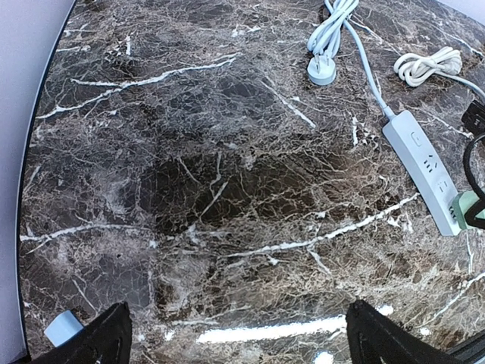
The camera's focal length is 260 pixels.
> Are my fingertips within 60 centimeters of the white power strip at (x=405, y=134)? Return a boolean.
true
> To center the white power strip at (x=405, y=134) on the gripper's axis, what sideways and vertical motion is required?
20.1 centimeters to the right, then 3.2 centimeters up
